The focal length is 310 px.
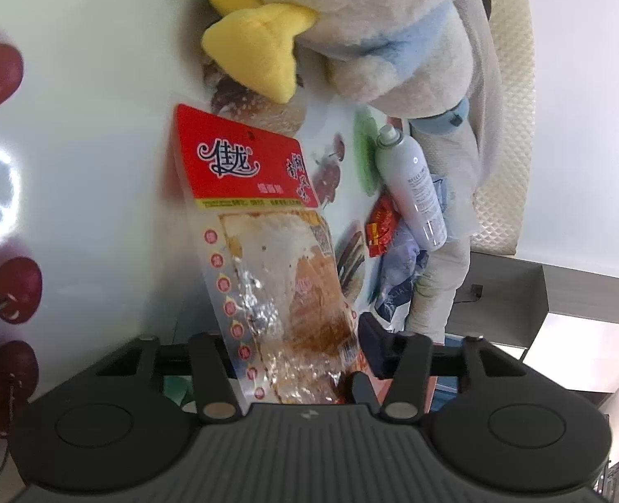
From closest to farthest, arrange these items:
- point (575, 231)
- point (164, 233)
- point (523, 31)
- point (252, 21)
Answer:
point (252, 21) → point (164, 233) → point (523, 31) → point (575, 231)

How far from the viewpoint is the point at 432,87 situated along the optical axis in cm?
16.3

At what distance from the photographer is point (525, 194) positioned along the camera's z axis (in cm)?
154.7

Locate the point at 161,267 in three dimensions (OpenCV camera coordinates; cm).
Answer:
(-5.9, 0.6, 11.4)

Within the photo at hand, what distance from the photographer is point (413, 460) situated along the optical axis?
0.044 m

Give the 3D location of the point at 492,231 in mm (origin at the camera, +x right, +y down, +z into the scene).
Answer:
(1200, -128, 1772)

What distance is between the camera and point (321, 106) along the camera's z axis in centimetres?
20.9

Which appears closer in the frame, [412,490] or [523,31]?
[412,490]

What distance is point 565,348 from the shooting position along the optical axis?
1432 mm

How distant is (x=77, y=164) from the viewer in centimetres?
7.4

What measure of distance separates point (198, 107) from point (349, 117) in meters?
0.179

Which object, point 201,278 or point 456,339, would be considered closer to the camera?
point 201,278

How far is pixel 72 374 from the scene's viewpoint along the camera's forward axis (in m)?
0.076

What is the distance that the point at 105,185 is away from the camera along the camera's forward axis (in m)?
0.085

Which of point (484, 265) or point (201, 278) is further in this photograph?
point (484, 265)

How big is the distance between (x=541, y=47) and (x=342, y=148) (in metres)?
1.864

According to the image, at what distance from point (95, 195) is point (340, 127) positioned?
0.682ft

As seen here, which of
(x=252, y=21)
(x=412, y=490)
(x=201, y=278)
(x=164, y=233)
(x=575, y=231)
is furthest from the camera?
(x=575, y=231)

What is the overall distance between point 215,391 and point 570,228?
2322 millimetres

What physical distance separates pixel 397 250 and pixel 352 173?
0.169 metres

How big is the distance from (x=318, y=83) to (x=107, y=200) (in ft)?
0.561

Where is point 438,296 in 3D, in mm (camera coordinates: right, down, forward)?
(319, 111, 714)

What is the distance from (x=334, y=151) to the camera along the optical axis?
24.0 centimetres
